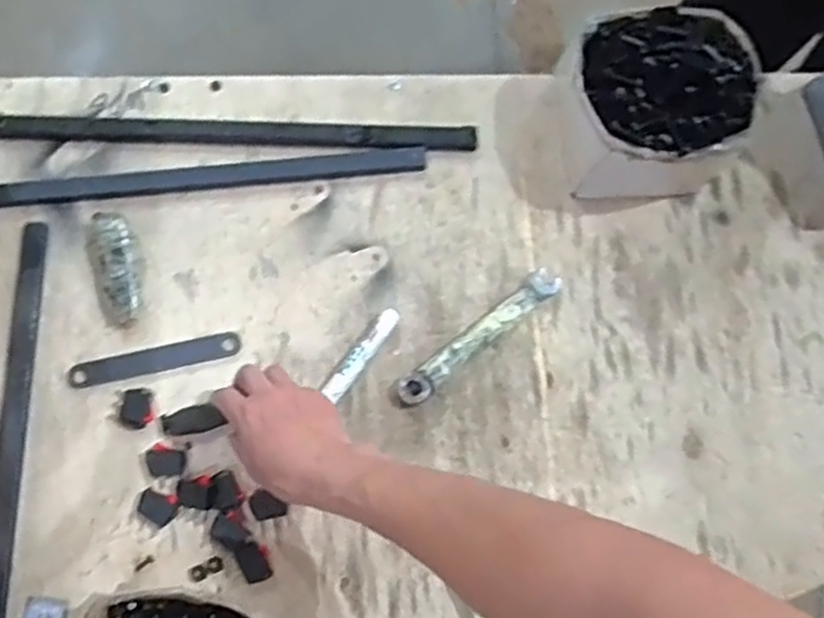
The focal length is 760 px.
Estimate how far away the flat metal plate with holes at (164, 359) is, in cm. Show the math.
Edges: (67, 379), (240, 342)
Physical span across the view ~ 15.3 cm
Span in pixels = sqrt((240 - 67)**2 + (379 - 342)**2) = 177 px
Depth = focal length * physical span / span in pixels = 760 * 15.3 / 177 = 65.7 cm
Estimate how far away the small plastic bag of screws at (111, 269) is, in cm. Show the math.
Edges: (103, 211), (130, 326)
Physical span across the view ~ 10.3 cm
Span in pixels = sqrt((130 - 103)**2 + (326 - 211)**2) = 118 px
Depth = focal length * physical span / span in pixels = 760 * 10.3 / 118 = 66.3 cm
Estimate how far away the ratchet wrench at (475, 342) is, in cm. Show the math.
Edges: (398, 403), (554, 275)
Physical span across the view ~ 17.5 cm
Span in pixels = sqrt((554 - 398)**2 + (403 - 275)**2) = 202 px
Depth = focal length * physical span / span in pixels = 760 * 17.5 / 202 = 65.8 cm
